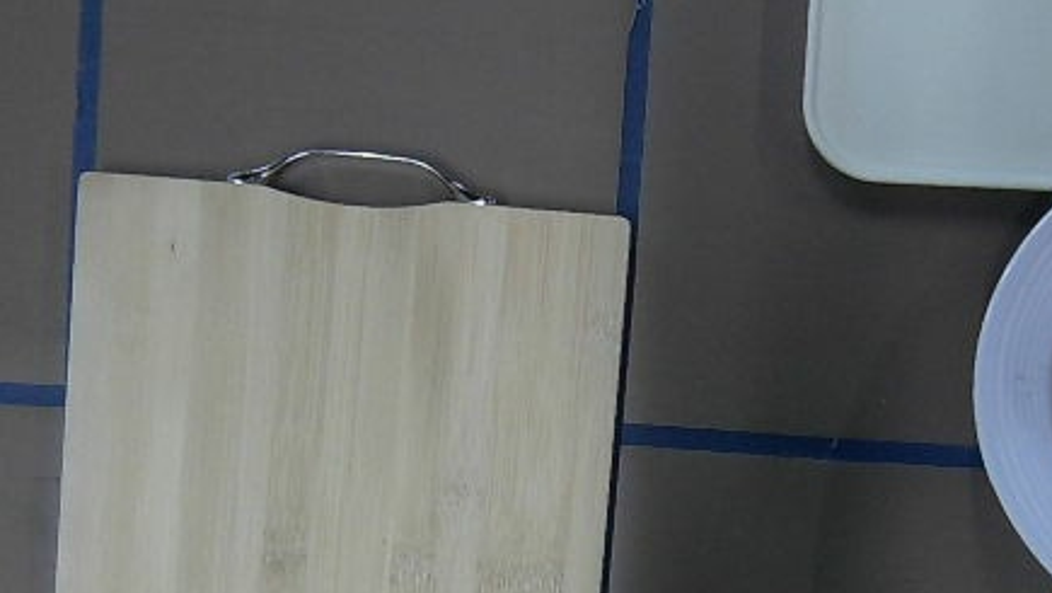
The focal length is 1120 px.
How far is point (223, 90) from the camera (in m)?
0.495
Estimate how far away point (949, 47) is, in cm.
49.0
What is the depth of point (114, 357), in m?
0.498
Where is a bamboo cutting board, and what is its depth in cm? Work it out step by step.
Position in the image: (332, 579)
Edge pixels: (59, 541), (601, 586)
Size in pixels = sqrt((601 - 59)^2 + (586 - 541)^2) = 544 px
Actual size: about 24.4 cm
Distance from the camera = focal length * actual size / size in pixels = 1120 * 24.4 / 544 = 50.2 cm
